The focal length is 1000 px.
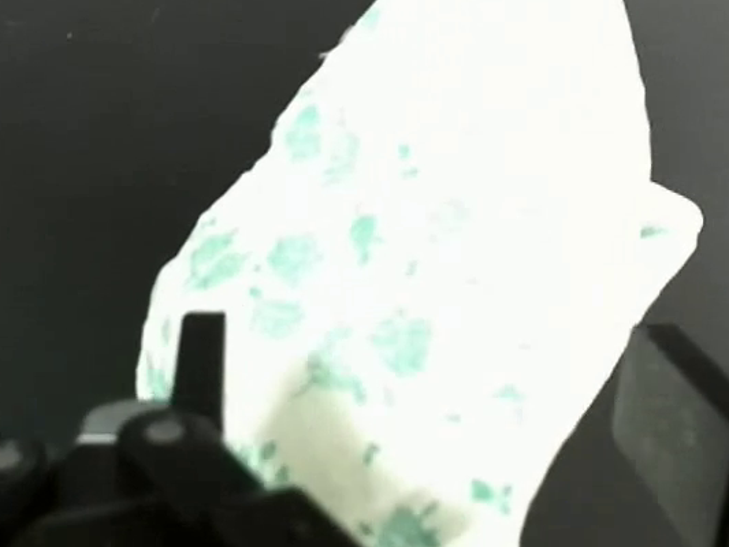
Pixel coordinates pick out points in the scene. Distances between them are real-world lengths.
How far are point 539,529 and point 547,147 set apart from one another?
197 mm

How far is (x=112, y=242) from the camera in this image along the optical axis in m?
0.335

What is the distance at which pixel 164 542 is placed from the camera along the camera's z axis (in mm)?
108

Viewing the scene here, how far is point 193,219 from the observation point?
331 mm

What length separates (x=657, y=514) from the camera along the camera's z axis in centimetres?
37.6

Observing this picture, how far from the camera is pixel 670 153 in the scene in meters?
0.322

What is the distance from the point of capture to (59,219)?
13.05 inches

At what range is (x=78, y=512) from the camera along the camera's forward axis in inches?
4.34

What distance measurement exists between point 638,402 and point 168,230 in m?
0.202

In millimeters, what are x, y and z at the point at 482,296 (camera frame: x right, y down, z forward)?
(24, 5, 217)

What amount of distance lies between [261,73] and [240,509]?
0.230 m

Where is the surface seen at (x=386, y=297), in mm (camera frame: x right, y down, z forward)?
(4, 5, 215)

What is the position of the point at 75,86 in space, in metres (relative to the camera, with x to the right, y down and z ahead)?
(-0.092, -0.060, 0.312)

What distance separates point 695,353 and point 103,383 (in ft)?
0.818

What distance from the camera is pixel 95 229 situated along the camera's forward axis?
33.3cm

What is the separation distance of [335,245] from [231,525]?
130mm

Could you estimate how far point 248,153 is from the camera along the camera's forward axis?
32.1 centimetres

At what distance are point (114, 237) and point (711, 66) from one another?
19.5cm
